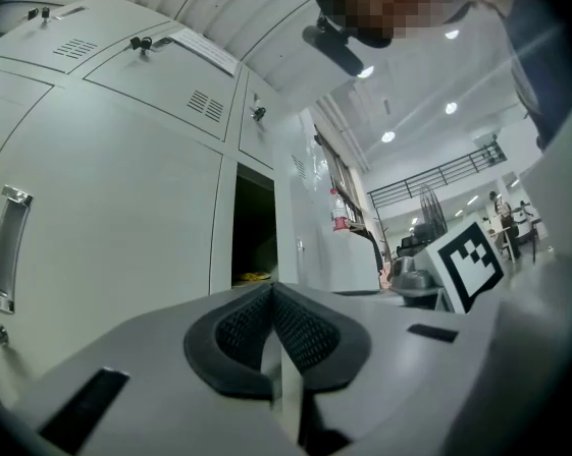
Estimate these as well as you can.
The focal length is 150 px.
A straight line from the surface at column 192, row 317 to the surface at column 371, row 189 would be 6.64 meters long.
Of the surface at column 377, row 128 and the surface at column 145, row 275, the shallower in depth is the surface at column 145, row 275.
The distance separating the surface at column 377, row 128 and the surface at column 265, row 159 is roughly 5.64 meters.
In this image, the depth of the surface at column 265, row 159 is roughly 0.31 meters.
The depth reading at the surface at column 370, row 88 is 2.81 meters.
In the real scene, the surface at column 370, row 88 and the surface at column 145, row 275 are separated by 5.14 meters, point to point.
